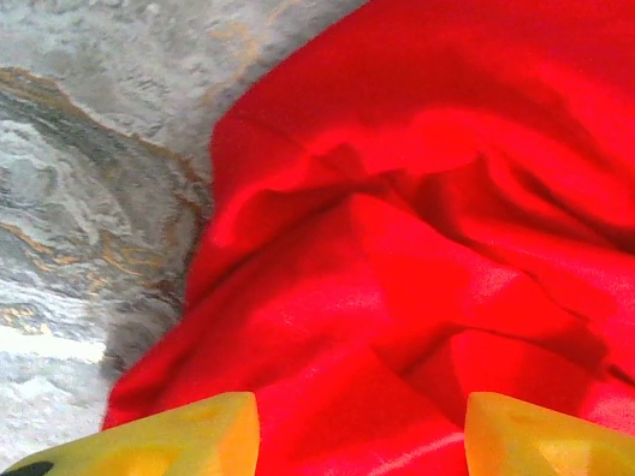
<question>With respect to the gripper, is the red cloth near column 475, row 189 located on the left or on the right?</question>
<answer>right</answer>
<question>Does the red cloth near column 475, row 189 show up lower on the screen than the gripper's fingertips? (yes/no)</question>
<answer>no</answer>
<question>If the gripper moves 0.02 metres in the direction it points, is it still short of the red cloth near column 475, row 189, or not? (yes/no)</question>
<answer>yes</answer>
